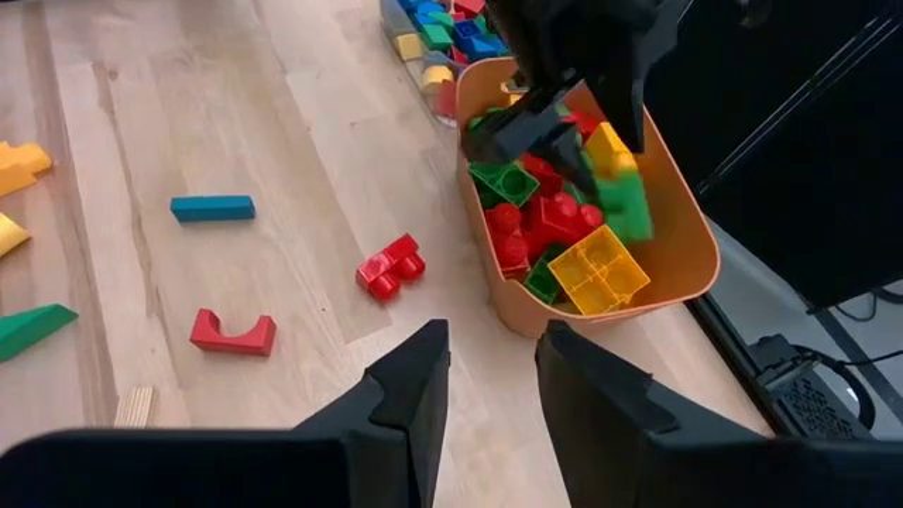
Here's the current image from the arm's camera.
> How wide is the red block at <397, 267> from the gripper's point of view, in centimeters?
roughly 3.5 cm
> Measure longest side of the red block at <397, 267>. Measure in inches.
roughly 2.3 in
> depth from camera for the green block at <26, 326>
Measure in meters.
roughly 0.366 m
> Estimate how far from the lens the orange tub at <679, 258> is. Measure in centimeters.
roughly 42.9 cm
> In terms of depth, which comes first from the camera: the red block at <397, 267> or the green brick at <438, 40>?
the red block
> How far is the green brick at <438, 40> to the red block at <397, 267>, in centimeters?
roughly 31.1 cm
